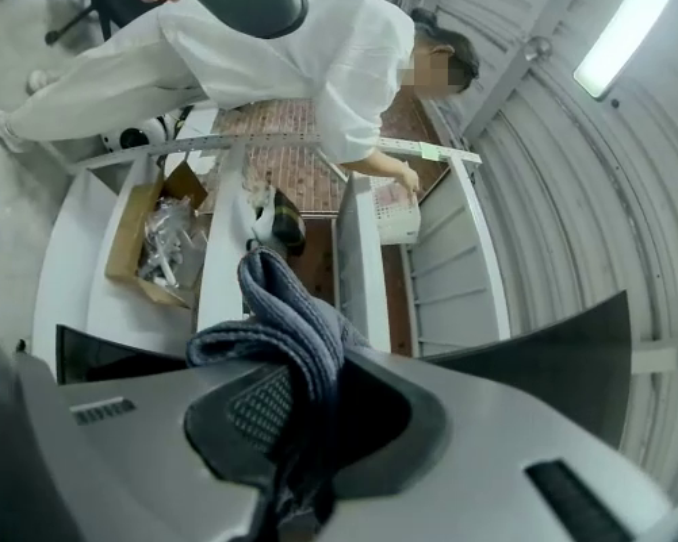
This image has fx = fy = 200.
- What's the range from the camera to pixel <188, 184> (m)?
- It's about 0.705 m away.
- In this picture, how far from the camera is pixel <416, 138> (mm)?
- Roughly 1681 mm.
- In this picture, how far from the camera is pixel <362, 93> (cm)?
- Its depth is about 34.3 cm.
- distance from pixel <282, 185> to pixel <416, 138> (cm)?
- ~138.4 cm
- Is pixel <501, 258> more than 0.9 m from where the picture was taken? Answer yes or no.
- Yes.
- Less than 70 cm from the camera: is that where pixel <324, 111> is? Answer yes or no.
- Yes.
